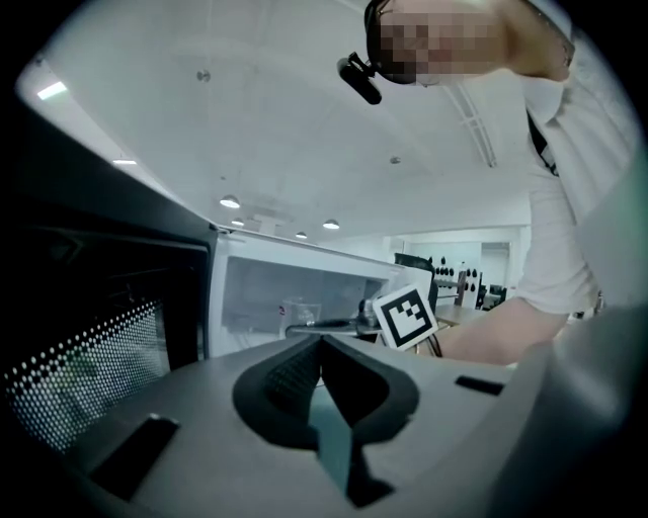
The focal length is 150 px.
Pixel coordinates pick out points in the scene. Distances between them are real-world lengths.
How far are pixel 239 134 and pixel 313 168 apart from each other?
6.568 feet

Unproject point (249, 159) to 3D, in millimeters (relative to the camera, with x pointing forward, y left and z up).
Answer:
(3377, 1952, 2588)

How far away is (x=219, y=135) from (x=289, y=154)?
1711 mm

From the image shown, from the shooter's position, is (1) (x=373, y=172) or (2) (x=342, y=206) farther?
(2) (x=342, y=206)

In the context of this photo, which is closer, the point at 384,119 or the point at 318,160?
the point at 384,119

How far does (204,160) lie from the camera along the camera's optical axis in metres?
3.092

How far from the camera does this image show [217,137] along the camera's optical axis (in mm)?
2495

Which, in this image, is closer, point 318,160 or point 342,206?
point 318,160

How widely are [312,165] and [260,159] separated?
1.375 metres

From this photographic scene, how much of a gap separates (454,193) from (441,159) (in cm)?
82.3

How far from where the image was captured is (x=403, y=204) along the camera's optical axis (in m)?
3.844

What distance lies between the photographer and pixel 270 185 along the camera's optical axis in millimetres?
4633

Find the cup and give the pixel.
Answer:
(301,313)

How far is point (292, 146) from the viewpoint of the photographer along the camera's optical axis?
9.943 feet

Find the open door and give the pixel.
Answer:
(92,335)

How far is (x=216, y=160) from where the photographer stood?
320.1 centimetres

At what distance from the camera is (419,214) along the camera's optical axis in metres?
3.483

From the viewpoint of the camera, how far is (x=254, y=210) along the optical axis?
248.61 inches

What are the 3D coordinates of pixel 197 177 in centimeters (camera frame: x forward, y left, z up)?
(341.5, 368.9, 235.0)
